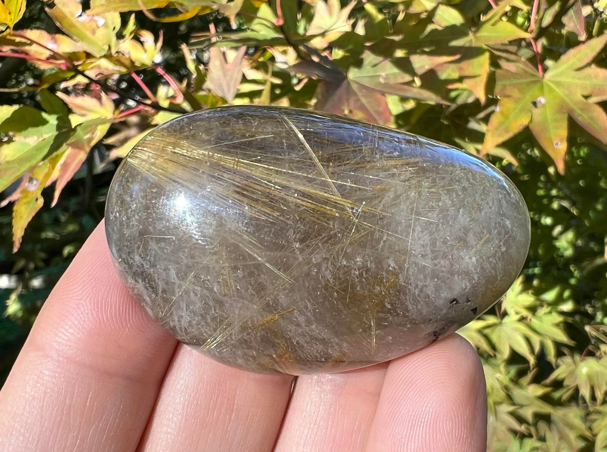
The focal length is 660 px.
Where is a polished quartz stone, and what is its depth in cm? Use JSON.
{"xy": [309, 236], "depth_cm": 8.8}
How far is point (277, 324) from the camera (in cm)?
9.1
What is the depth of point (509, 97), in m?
0.097
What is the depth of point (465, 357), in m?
0.102
